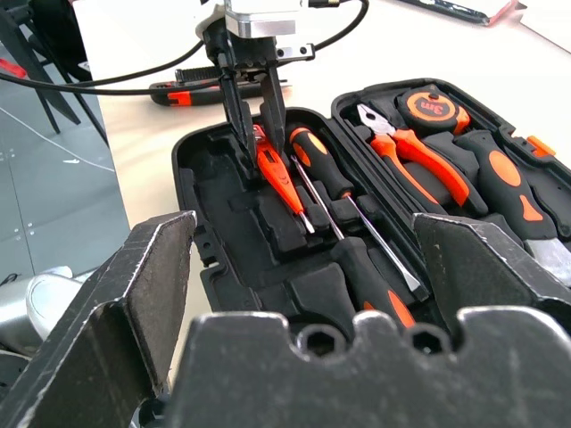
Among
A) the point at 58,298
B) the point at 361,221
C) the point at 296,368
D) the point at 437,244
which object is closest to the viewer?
the point at 296,368

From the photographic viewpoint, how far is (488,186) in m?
0.271

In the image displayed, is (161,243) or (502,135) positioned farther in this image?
(502,135)

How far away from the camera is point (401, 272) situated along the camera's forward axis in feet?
0.758

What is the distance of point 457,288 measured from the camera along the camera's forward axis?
7.9cm

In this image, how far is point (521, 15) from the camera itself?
0.539m

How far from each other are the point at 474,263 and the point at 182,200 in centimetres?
21.5

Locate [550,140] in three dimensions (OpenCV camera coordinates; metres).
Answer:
(0.260, -0.068, 0.348)

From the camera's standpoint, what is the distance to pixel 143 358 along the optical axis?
0.064m

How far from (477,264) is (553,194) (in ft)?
0.841

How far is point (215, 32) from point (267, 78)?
50 millimetres

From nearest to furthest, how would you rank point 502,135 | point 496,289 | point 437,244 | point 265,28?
point 496,289, point 437,244, point 265,28, point 502,135

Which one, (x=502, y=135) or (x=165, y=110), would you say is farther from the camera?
(x=165, y=110)

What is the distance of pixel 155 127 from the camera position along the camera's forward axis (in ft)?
1.179

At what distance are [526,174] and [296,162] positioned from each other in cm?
18.1

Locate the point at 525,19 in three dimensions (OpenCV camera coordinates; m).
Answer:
(0.346, -0.274, 0.513)

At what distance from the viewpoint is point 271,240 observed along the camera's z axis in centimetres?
25.2

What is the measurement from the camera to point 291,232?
0.808 feet

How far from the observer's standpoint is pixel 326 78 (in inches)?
16.53

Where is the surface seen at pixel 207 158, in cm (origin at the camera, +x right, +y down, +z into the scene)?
(-6.7, -4.6, 31.2)

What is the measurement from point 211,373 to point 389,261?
0.703 feet

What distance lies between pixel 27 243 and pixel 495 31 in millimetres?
1450

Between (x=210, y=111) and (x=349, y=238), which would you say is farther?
(x=210, y=111)
